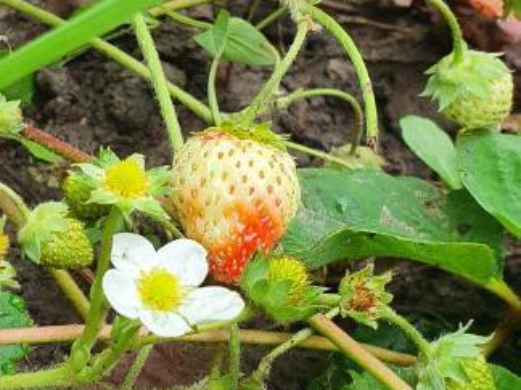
[request] how wide the red ripe strawberry at (233, 195) is? Roughly is fine.
[reply] 2 cm
[request] 4.1 cm: is the white strawberry flower wider than that? (Y/N)
[reply] N
[request] The green leaf at (393, 223) or the red ripe strawberry at (233, 195), which one's closer?
[reply] the red ripe strawberry
[request] Depth comparison between the white strawberry flower and the thin green stalk at (45, 21): which is farther?
[reply] the thin green stalk
